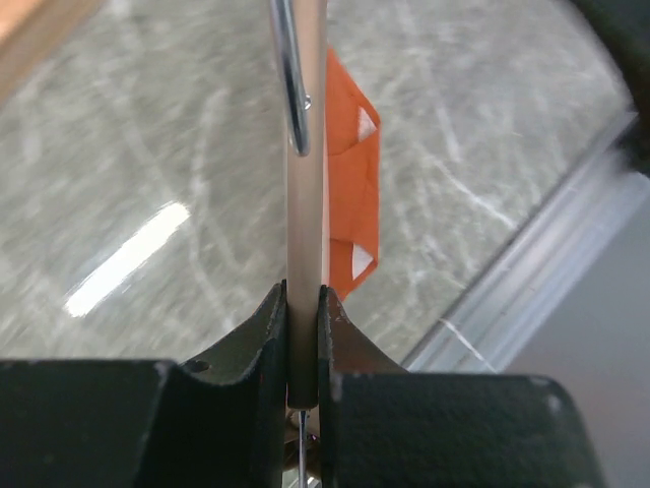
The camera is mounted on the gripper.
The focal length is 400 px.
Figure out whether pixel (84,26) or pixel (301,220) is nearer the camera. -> Pixel (301,220).
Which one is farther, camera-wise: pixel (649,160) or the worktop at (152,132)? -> Pixel (649,160).
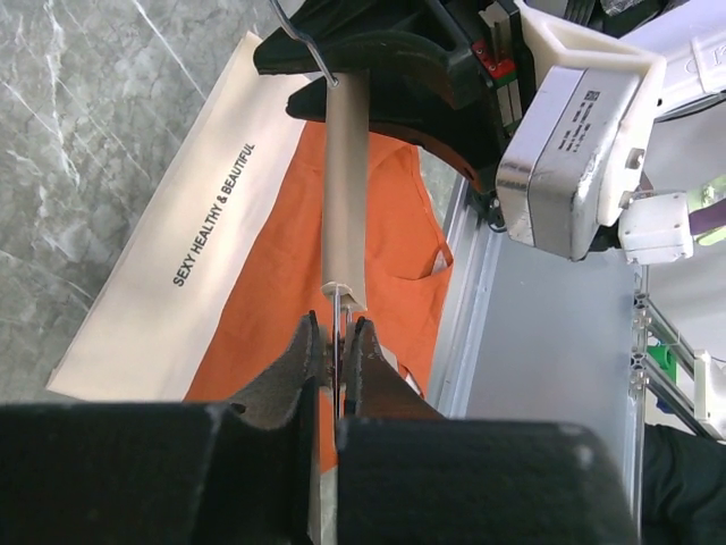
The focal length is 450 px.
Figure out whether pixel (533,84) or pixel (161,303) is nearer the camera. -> Pixel (533,84).
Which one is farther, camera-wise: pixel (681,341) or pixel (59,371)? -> Pixel (681,341).
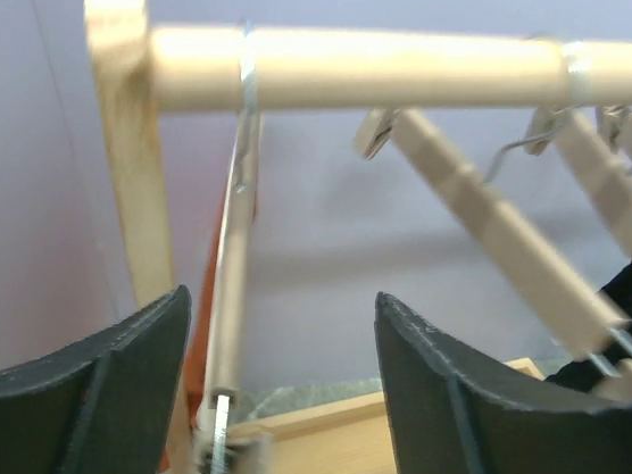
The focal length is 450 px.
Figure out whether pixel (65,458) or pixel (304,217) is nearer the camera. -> Pixel (65,458).
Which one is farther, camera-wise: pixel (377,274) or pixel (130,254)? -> Pixel (377,274).
